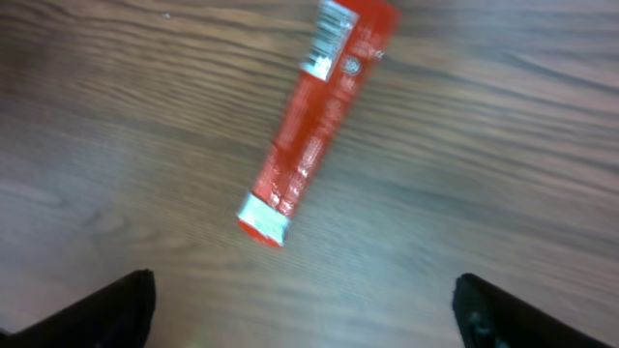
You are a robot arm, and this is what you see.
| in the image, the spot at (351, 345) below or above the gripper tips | below |
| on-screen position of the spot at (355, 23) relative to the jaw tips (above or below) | above |
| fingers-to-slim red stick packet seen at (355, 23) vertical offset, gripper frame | 0.074m up |
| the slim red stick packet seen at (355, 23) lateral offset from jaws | 0.021m to the right |
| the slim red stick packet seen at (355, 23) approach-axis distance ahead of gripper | 0.082m |
